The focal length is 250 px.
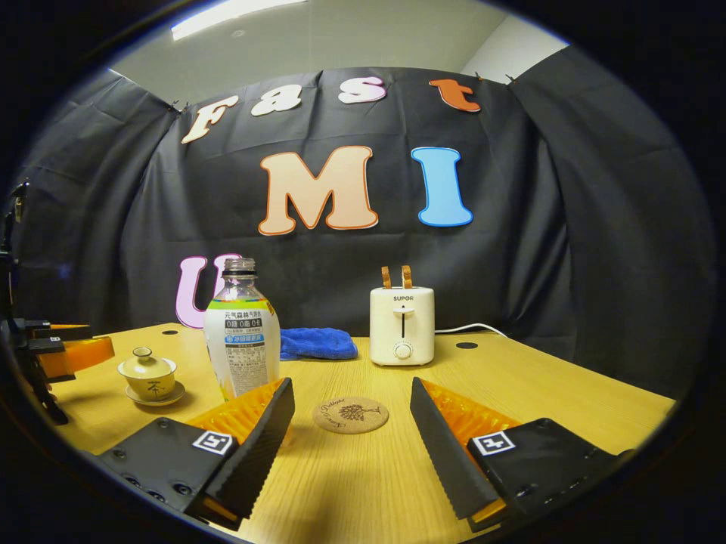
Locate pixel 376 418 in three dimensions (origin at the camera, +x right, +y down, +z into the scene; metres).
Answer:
(0.018, 0.199, 0.242)

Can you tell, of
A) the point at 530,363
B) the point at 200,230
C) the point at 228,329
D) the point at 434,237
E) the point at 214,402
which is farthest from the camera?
the point at 200,230

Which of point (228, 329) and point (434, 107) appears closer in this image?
point (228, 329)

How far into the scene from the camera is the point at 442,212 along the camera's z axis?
0.67 meters

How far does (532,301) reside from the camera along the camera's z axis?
1.949ft

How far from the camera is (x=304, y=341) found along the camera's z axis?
1.890 ft

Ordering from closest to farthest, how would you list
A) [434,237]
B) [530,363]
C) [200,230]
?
[530,363] < [434,237] < [200,230]

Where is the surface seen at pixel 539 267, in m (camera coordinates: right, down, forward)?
(0.526, -0.020, 0.586)

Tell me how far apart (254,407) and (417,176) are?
2.504ft

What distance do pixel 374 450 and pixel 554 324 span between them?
0.69 m

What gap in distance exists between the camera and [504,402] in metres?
0.24

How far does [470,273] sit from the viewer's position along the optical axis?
64.9cm

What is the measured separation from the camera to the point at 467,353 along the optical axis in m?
0.49

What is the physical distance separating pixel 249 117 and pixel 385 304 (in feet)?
3.77

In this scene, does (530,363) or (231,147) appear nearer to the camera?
(530,363)

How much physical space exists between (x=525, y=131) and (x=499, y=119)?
113mm

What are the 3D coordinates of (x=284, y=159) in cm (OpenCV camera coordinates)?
(-28.5, -47.1, 77.6)

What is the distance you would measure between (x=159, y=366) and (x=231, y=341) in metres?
0.23

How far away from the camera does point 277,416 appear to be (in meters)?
0.10

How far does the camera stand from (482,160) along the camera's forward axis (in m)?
0.65

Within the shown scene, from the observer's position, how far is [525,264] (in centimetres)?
60.1

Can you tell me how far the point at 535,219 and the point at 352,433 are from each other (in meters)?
0.76

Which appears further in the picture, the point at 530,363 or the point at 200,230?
the point at 200,230
